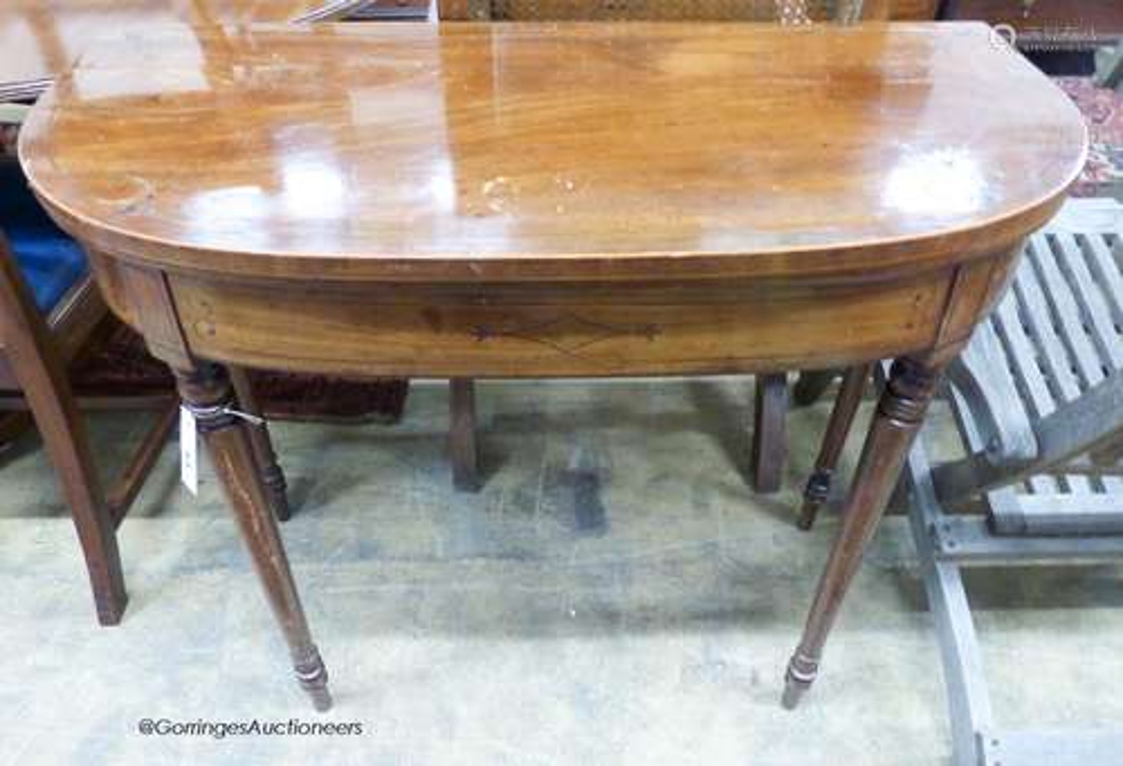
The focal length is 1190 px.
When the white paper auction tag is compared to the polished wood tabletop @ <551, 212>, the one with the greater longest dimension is the polished wood tabletop.
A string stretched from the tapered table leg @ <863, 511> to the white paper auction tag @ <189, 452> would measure 26.7 inches.
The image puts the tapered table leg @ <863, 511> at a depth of 47.0 inches.
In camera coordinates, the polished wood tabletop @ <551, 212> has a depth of 37.4 inches.
